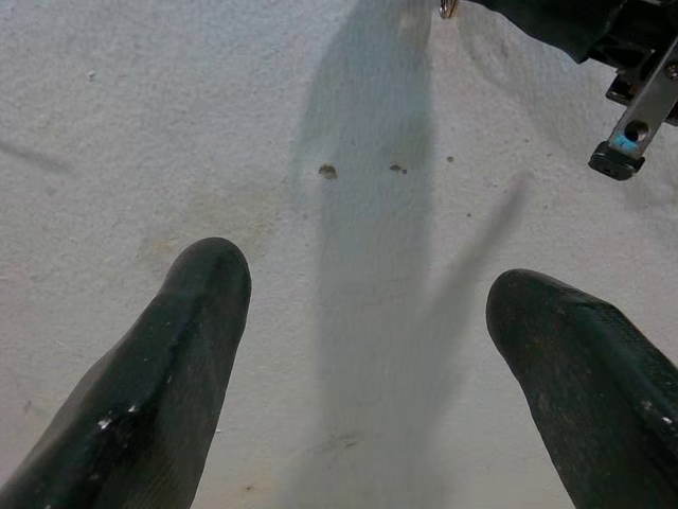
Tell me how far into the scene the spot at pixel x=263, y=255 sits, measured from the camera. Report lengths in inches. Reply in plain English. Along the camera's viewing axis, the spot at pixel x=263, y=255 is 9.0 inches out.
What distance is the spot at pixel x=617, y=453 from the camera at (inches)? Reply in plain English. The distance between the lens and the spot at pixel x=617, y=453 is 2.5 inches.
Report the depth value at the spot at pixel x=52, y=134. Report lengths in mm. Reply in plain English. The spot at pixel x=52, y=134 lies at roughly 184 millimeters from the camera.
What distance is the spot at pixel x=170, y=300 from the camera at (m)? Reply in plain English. The estimated depth of the spot at pixel x=170, y=300 from the camera is 0.073 meters.
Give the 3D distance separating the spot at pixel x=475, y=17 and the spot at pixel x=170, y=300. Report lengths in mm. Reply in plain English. The 3D distance between the spot at pixel x=475, y=17 and the spot at pixel x=170, y=300 comes to 189 millimeters.
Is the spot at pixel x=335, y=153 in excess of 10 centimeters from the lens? Yes
